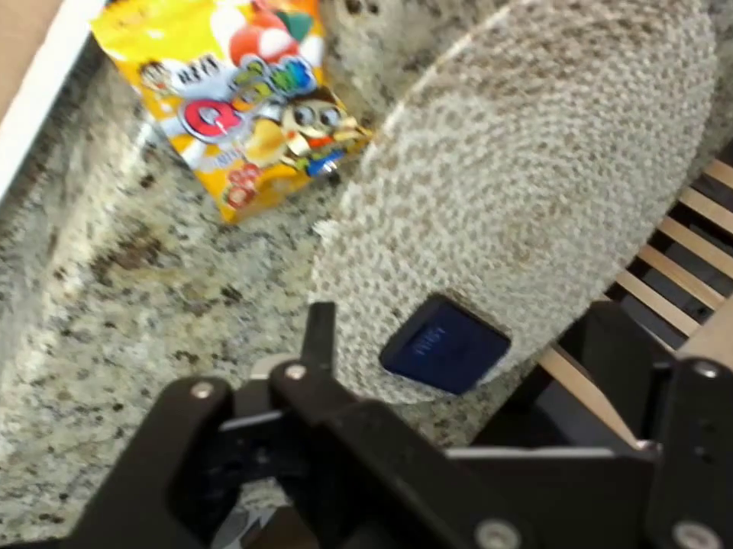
Query: How much distance separates the camera from the round woven mat near (519, 177) in centimetres? Reply in plain English.
Result: The distance between the lens and the round woven mat near (519, 177) is 39.5cm.
Query: Which one is closer to the lens, point (687, 225) or point (185, 191), in this image? Reply in plain English.
Result: Out of point (687, 225) and point (185, 191), closest to the camera is point (185, 191).
Query: So how far away from us is point (592, 508) in this picture in centimetres? Reply in plain English.
Result: The camera is separated from point (592, 508) by 8.4cm.
Query: Find the difference in distance from the camera, point (97, 268) versus point (283, 460). I need it in centimetres. Reply in plain English.
Result: The depth gap between point (283, 460) and the farther point (97, 268) is 16.0cm.
